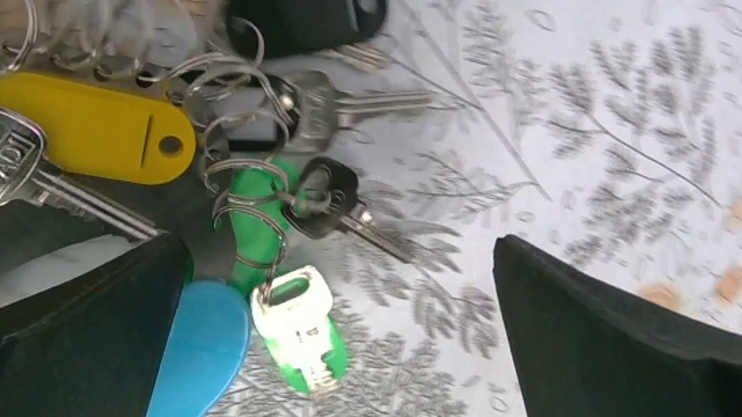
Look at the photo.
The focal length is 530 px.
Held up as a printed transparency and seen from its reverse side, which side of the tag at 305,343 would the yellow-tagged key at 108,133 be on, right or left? Right.
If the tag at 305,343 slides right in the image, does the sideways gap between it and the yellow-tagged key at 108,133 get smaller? No.
